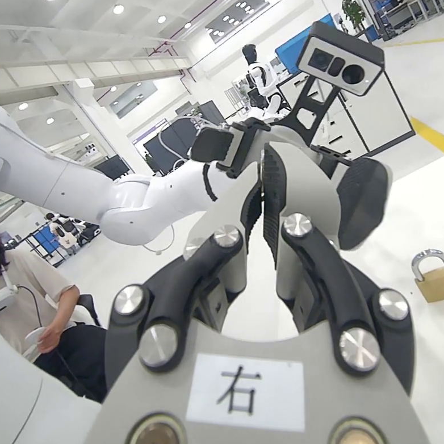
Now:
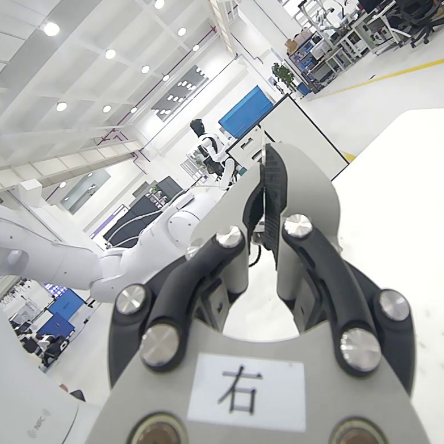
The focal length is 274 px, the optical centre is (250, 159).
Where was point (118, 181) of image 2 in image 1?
[164, 95]
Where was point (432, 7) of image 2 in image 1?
out of view
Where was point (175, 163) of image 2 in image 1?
[219, 89]
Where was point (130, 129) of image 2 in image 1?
[182, 45]
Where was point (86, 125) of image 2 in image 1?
[135, 32]
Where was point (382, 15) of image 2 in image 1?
out of view
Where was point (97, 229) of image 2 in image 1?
[140, 137]
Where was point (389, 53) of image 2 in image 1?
out of view
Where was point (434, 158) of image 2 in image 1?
out of view
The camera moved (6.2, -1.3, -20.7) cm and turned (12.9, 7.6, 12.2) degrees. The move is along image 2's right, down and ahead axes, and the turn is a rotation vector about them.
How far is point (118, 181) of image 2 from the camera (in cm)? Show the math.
Same point in image 1: (164, 95)
Lens distortion: small
Corrected for the turn = (164, 95) rotated by (-12.9, -7.6, -12.2) degrees = (119, 180)
Shift in x = 119 − 118 = 1 px, too small to triangulate
Depth ≈ 580.3 cm
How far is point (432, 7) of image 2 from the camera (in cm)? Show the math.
Same point in image 1: out of view, so can't triangulate
Depth ≈ 358.2 cm
